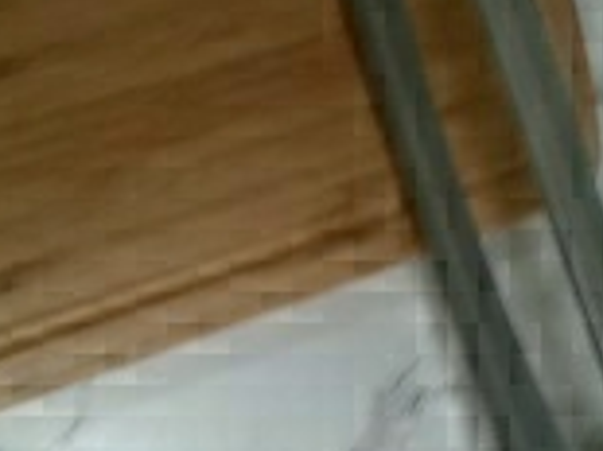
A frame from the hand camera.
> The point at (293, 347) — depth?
About 0.414 m
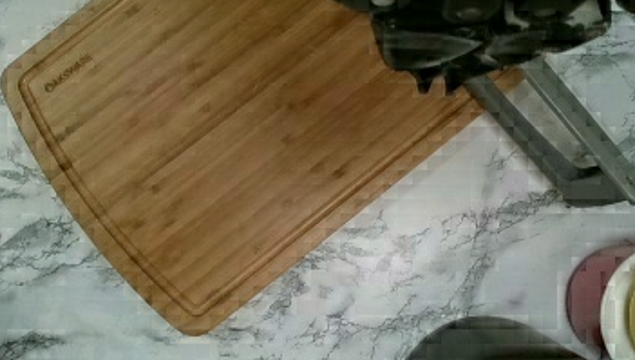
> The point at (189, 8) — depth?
About 0.501 m
